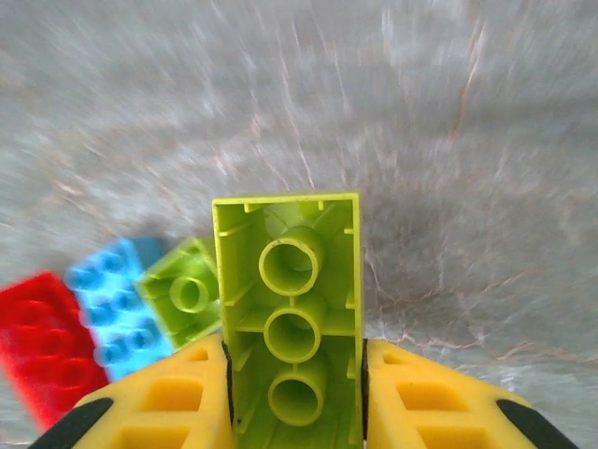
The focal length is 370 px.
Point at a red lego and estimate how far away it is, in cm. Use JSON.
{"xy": [47, 348], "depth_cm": 14.8}
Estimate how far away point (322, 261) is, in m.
0.09
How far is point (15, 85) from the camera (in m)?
0.19
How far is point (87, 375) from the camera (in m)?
0.15
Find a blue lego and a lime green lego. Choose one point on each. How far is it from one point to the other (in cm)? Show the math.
Blue lego: pixel (132, 341), depth ~ 14.0 cm
Lime green lego: pixel (291, 299), depth ~ 8.4 cm
Difference in the image plane ~ 6.9 cm
Depth difference = 14.0 - 8.4 = 5.6 cm
Distance = sqrt(difference in the image plane**2 + depth difference**2) = sqrt(6.9**2 + 5.6**2) = 8.9 cm
